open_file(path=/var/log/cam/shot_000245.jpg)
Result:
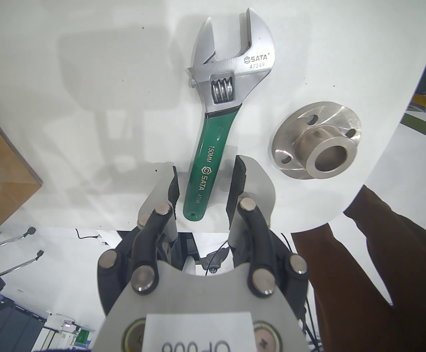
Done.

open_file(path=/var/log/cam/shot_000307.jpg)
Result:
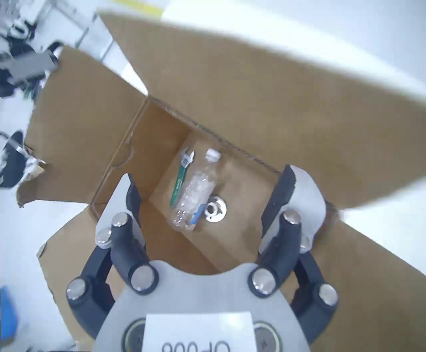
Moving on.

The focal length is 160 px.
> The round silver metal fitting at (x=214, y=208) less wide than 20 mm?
No.
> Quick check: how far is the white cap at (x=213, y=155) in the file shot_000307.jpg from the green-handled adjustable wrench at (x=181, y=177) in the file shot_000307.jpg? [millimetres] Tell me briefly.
Roughly 104 mm in a straight line.
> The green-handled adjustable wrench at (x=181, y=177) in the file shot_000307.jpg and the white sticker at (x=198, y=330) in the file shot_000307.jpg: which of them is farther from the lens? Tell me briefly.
I think the green-handled adjustable wrench.
